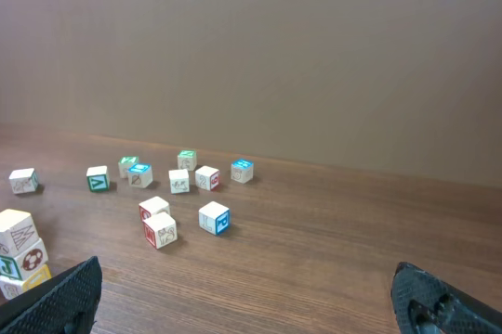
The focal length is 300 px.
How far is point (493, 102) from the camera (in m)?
0.51
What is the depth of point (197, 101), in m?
0.64
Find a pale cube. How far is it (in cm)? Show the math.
Pixel: (9, 232)
Edges: (1, 212), (18, 253)
Span in the image = sqrt((18 - 1)^2 + (253 - 212)^2) = 44 px
Actual span ≈ 4.3 cm
Depth = focal length * actual span / span in the image = 300 * 4.3 / 44 = 29.3 cm
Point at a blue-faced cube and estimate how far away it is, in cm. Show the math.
Pixel: (214, 212)
Edges: (214, 202), (214, 234)
Span in the image = 234 - 202 = 32 px
Actual span ≈ 4.3 cm
Depth = focal length * actual span / span in the image = 300 * 4.3 / 32 = 40.3 cm
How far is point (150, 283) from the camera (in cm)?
32.9
